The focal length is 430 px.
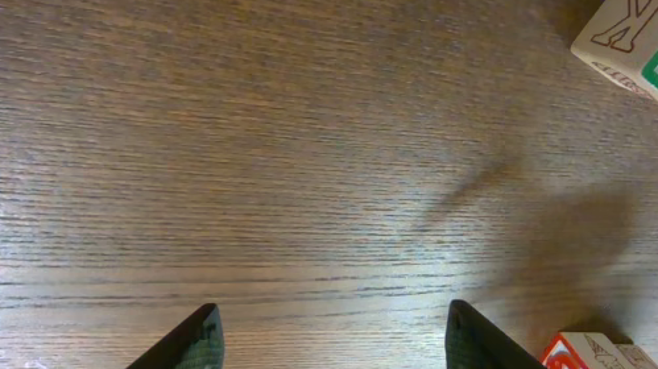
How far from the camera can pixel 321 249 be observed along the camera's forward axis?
0.554 ft

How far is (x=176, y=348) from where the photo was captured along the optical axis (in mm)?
73

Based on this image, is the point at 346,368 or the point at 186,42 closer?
the point at 186,42

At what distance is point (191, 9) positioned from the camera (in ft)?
0.387

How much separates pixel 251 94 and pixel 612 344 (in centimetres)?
22.9

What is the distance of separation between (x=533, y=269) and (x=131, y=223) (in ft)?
0.564

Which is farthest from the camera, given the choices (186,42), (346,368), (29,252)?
(346,368)

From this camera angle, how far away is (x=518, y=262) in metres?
0.193

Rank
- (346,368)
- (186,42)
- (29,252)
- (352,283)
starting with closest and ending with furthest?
(186,42) → (29,252) → (352,283) → (346,368)

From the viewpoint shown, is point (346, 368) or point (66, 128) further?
point (346, 368)

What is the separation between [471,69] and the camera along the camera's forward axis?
0.462ft

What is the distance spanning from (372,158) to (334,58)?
39mm

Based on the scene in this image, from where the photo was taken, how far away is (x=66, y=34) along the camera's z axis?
0.116m

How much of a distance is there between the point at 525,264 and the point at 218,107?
0.151 metres

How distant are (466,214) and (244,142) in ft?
0.304

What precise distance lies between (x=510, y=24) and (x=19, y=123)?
153 millimetres

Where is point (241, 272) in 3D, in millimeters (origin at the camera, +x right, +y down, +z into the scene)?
(-34, 34, 168)

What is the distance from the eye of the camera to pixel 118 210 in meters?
0.145

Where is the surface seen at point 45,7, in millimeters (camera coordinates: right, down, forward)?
(-74, -47, 112)

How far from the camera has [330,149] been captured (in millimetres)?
147

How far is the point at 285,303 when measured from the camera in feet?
0.593

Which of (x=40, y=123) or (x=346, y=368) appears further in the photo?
(x=346, y=368)

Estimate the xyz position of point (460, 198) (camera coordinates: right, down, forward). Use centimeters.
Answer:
(5.2, 0.5, 16.8)
